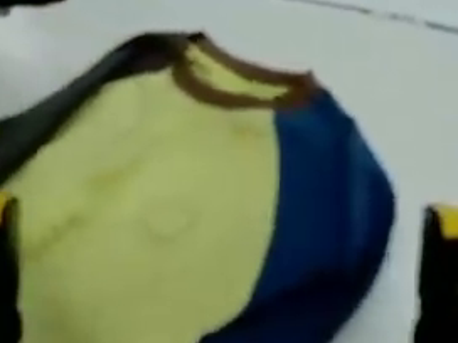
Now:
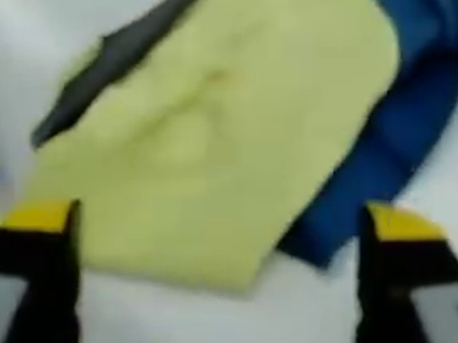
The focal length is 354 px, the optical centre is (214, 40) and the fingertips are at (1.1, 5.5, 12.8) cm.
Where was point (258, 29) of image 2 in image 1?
[144, 163]
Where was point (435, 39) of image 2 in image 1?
[332, 239]
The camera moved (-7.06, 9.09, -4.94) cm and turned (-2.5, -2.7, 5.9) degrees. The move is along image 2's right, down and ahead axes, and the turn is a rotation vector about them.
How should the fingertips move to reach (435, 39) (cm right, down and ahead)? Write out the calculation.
In image 1: (332, 239)
Lens distortion: too large to triangulate
Estimated depth ≈ 18.6 cm
Right of the camera ≈ 13.5 cm
Down from the camera ≈ -0.1 cm
Offset = (right, down, depth) - fingertips = (13.5, -0.1, 18.6) - (1.1, 5.5, 12.8) = (12.4, -5.6, 5.8) cm
Is that point where the fingertips would close? no
